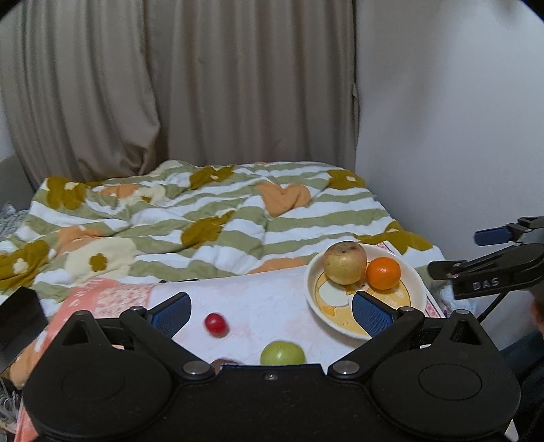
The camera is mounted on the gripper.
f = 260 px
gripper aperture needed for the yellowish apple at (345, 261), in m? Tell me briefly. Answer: Width-wise, the yellowish apple at (345, 261) comes in at 0.069 m.
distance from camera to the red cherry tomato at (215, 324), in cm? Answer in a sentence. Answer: The distance from the camera to the red cherry tomato at (215, 324) is 33.0 cm.
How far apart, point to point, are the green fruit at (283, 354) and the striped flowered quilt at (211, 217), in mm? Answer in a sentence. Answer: The distance from the green fruit at (283, 354) to the striped flowered quilt at (211, 217) is 709 mm.
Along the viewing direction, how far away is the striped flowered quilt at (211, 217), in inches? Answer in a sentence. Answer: From the viewpoint of this photo, the striped flowered quilt at (211, 217) is 35.7 in away.
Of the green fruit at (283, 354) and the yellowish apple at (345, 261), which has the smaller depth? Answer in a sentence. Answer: Of the green fruit at (283, 354) and the yellowish apple at (345, 261), the shallower in depth is the green fruit.
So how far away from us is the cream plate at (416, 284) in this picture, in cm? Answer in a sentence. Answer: The z-distance from the camera to the cream plate at (416, 284) is 37.0 cm.
